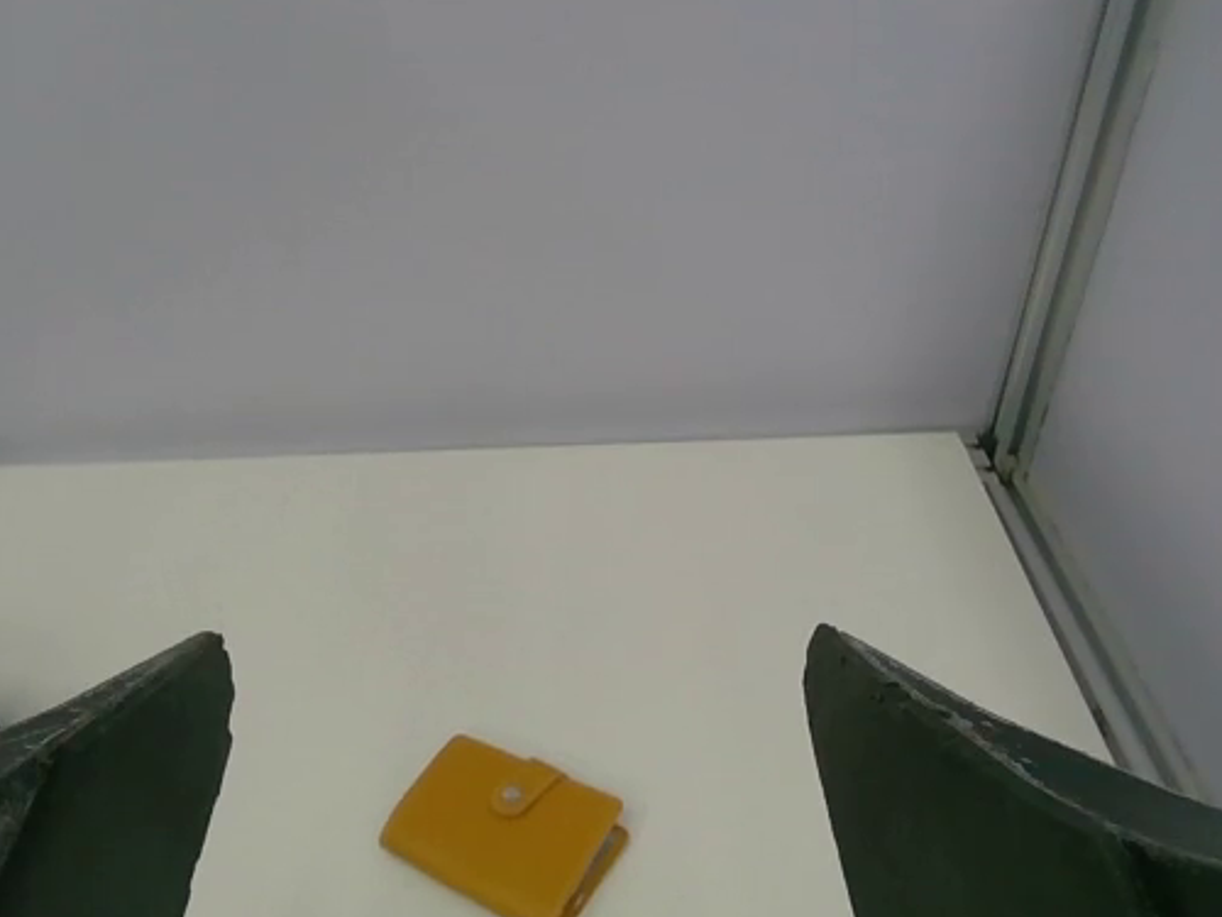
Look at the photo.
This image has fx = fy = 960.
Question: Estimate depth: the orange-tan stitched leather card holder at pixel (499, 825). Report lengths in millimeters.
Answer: It's 479 millimeters away.

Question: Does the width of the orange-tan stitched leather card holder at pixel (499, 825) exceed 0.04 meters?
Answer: Yes.

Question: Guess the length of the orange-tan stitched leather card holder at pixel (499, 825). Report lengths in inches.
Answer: I'd say 4.2 inches.

